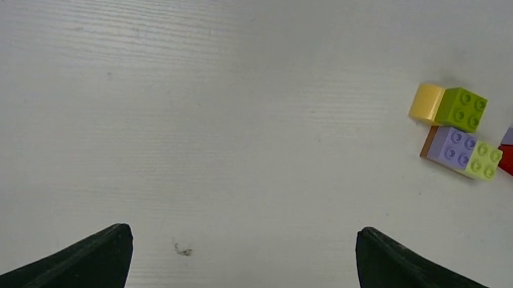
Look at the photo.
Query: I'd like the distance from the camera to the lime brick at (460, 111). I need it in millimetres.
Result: 343 mm
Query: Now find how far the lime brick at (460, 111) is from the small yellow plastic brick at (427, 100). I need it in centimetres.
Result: 3 cm
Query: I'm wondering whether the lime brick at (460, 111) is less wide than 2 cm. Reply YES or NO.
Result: NO
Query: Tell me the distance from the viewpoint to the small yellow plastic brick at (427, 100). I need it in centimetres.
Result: 36 cm
